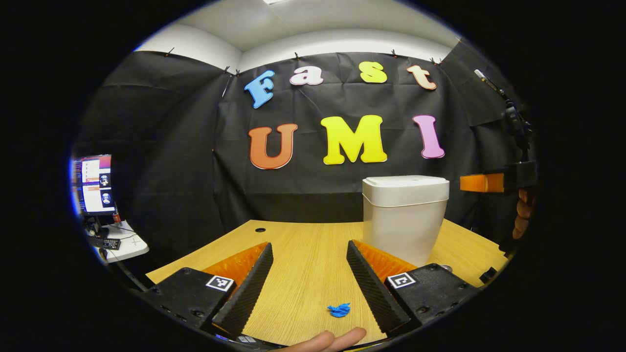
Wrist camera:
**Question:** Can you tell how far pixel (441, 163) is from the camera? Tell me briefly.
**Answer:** 67 centimetres, roughly.

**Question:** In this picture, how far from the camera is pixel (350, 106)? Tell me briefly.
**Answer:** 78 centimetres from the camera.

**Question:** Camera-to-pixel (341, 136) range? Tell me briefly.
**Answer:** It's roughly 78 centimetres from the lens.

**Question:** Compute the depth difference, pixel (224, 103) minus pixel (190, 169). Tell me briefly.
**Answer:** Looks like 17 centimetres.

